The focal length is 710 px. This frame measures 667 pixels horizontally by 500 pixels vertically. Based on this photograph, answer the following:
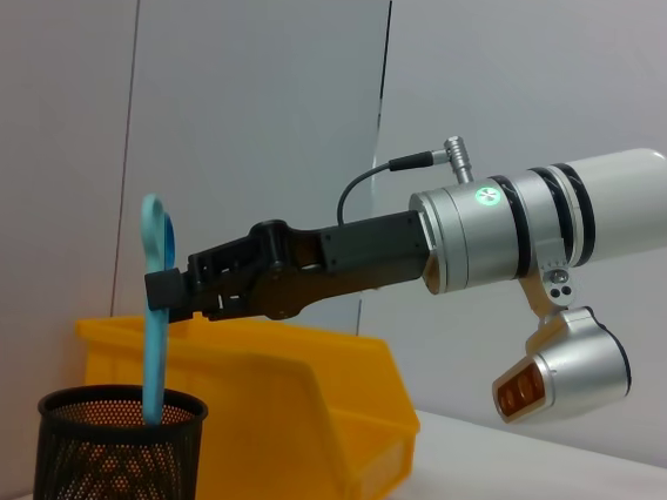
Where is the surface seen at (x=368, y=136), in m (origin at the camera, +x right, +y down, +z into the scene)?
(0.042, -0.138, 0.873)

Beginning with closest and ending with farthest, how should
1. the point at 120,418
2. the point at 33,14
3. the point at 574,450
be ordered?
the point at 120,418, the point at 33,14, the point at 574,450

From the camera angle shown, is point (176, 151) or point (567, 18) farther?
point (567, 18)

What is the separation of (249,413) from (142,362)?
86 millimetres

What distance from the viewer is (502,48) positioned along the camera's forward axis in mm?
824

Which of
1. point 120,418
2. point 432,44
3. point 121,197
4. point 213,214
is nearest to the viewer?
point 120,418

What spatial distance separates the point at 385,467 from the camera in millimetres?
482

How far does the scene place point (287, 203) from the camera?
74.0cm

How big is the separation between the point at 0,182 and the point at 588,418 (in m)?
0.626

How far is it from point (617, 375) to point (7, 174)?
14.82 inches

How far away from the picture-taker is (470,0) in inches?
33.13

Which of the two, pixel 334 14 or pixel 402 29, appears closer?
pixel 334 14

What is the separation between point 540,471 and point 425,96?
44.0 centimetres

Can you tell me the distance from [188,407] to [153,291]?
0.070 meters

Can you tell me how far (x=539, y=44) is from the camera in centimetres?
80.6

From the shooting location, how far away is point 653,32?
75.8 cm

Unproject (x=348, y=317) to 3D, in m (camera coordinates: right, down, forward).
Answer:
(0.018, 0.083, 0.882)

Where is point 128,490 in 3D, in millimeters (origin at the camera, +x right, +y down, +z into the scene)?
(-95, 111, 331)

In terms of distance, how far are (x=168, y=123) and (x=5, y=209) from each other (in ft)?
0.530

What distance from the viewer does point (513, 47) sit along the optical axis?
0.818 meters

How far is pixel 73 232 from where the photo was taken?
508 mm

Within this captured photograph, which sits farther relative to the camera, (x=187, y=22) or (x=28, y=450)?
(x=187, y=22)

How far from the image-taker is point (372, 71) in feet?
2.854
